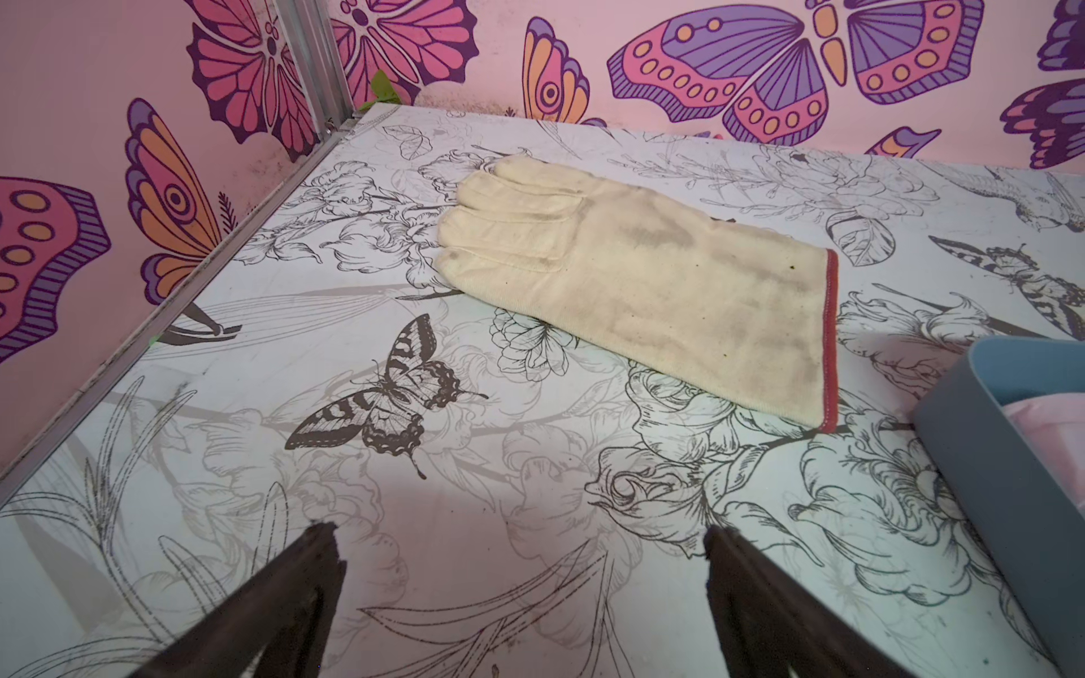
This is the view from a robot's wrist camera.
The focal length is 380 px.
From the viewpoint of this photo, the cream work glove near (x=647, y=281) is 22.2 cm away.
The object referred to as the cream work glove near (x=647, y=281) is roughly 24.0 cm long.
